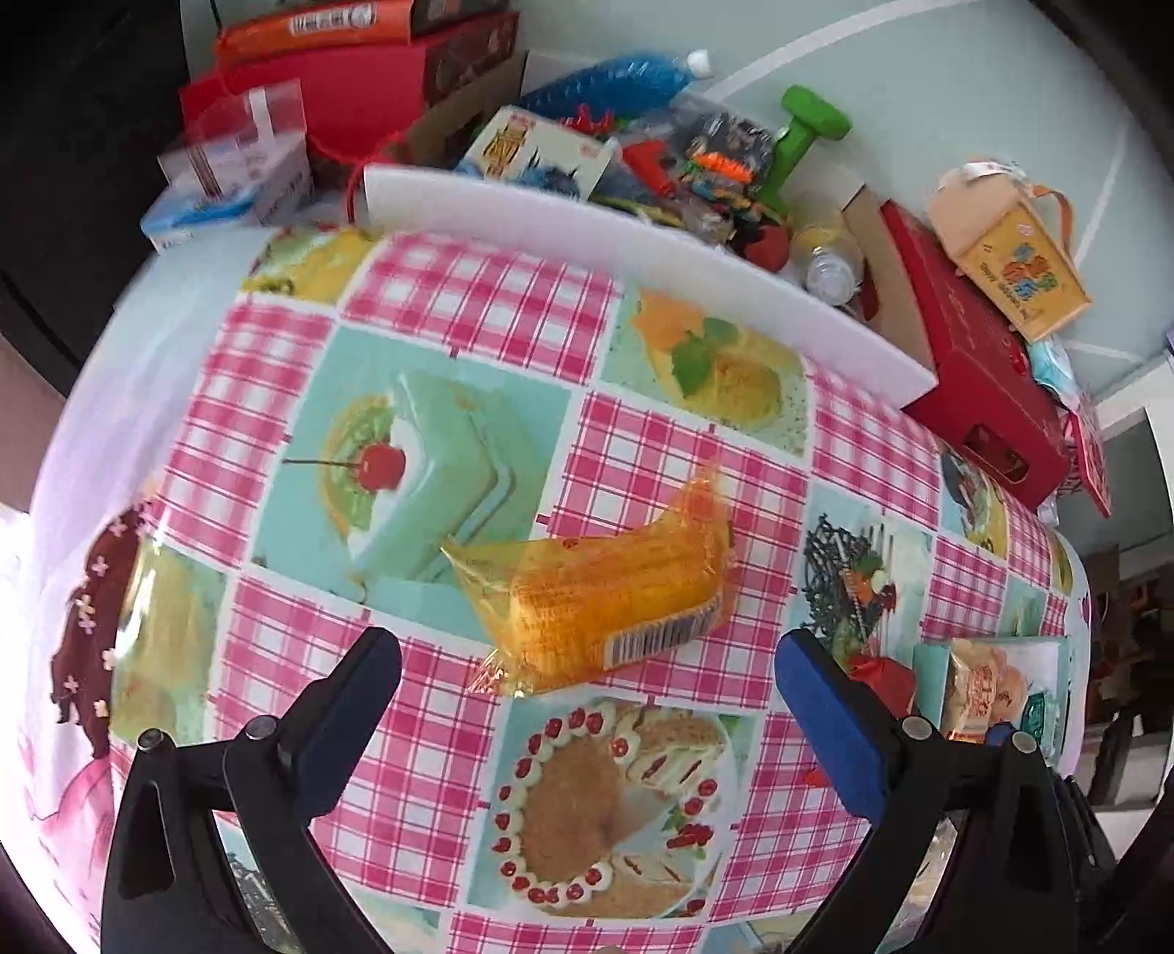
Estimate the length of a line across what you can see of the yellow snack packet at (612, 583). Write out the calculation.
Real span ≈ 8.9 cm
Endpoints: (482, 623), (730, 548)
Apparent span = √((730 − 482)² + (623 − 548)²) = 259 px
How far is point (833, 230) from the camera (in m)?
0.288
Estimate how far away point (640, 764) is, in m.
0.171
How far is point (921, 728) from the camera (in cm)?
6.2
